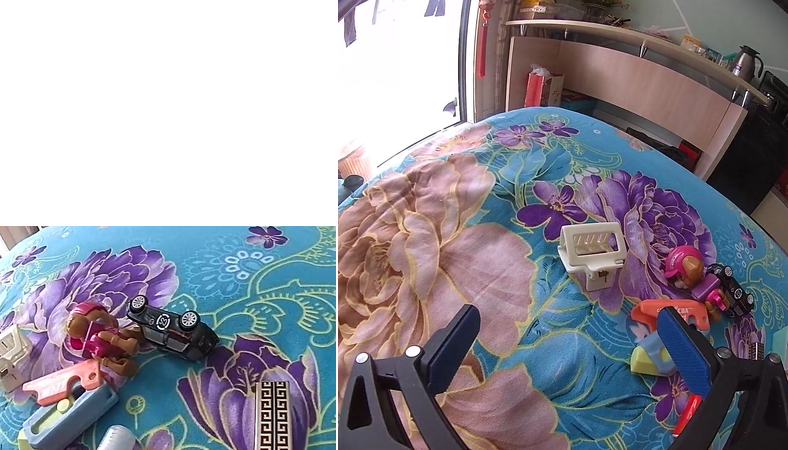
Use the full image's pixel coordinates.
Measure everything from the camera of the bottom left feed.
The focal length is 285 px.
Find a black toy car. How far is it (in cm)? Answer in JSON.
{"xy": [173, 327], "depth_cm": 18.2}
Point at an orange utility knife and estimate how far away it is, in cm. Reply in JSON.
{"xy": [67, 382], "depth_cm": 17.8}
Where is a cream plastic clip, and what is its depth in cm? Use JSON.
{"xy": [4, 352], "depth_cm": 20.6}
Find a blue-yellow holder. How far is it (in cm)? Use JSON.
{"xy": [69, 417], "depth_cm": 16.3}
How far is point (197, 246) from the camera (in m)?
0.280
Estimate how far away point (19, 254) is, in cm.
38.0
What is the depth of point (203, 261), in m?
0.260
